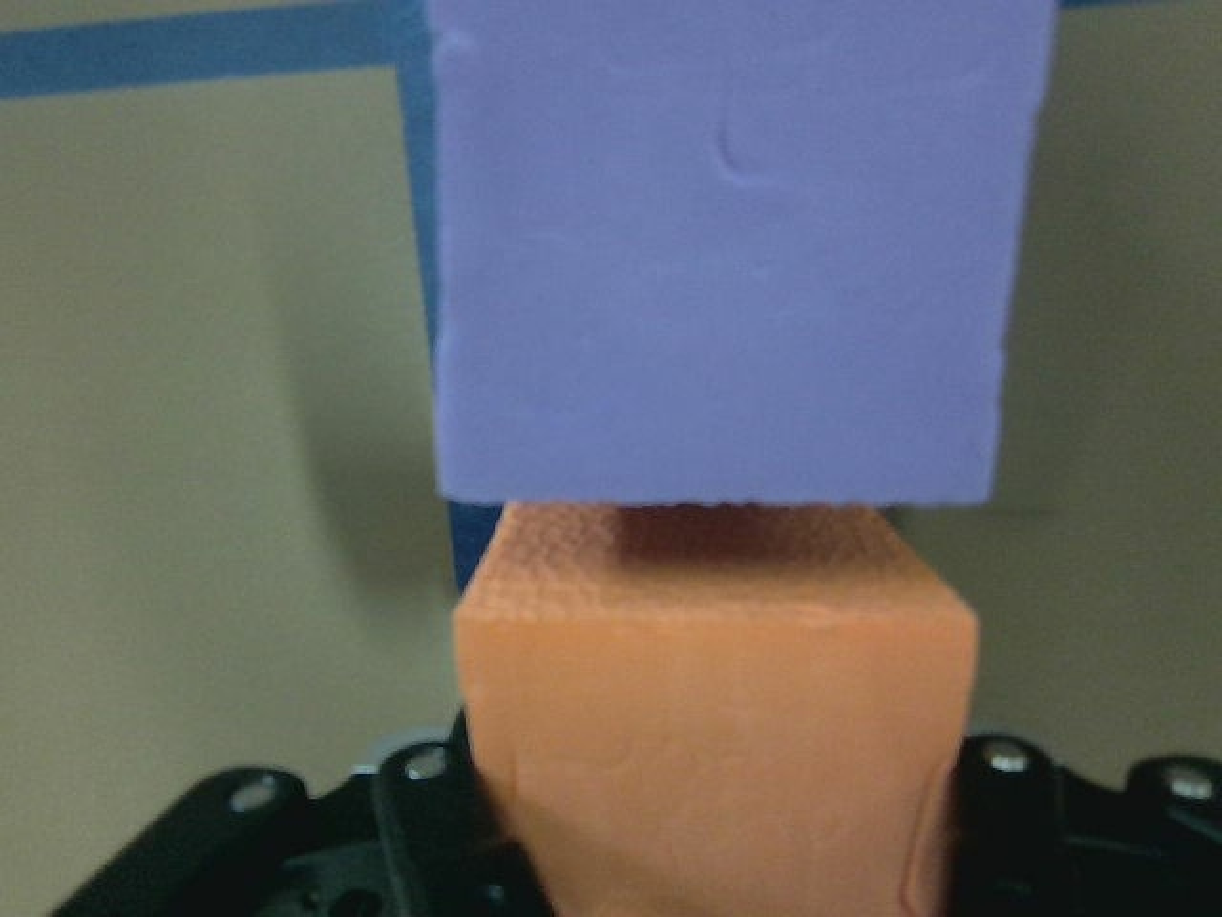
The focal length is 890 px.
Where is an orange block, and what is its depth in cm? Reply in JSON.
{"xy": [715, 696], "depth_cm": 10.2}
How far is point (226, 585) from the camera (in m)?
0.165
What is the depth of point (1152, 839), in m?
0.093
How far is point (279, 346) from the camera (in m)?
0.154
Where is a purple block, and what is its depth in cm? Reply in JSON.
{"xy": [732, 218], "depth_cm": 8.5}
